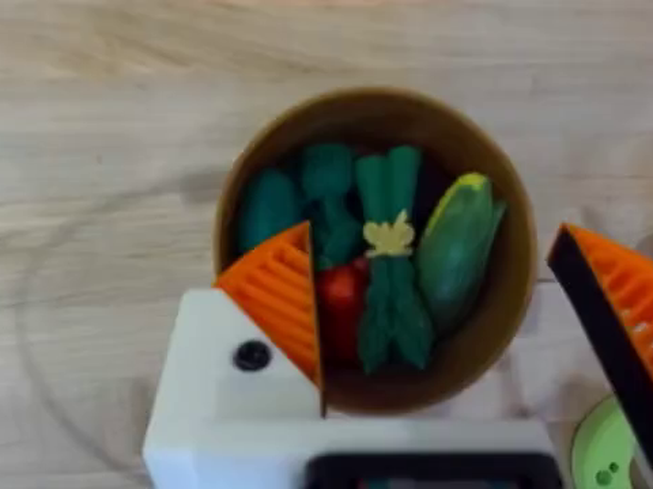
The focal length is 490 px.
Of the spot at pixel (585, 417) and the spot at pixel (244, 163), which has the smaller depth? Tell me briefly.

The spot at pixel (244, 163), by the look of it.

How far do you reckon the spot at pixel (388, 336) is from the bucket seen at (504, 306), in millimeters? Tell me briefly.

56 millimeters or so.

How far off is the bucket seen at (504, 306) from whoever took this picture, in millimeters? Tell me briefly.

The depth is 232 millimeters.

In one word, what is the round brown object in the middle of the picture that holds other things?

Bowl

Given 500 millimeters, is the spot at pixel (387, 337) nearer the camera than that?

Yes

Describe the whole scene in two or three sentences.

A round brown bowl holding toy vegetables, mostly green with something red among them, sits on a light wooden surface. A gripper with orange ridged fingers is open over it, and part of a light-green object shows near the bottom right corner.

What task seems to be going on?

Picking up or placing toy vegetables

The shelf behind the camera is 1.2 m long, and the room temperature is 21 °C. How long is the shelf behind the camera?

1.2 m

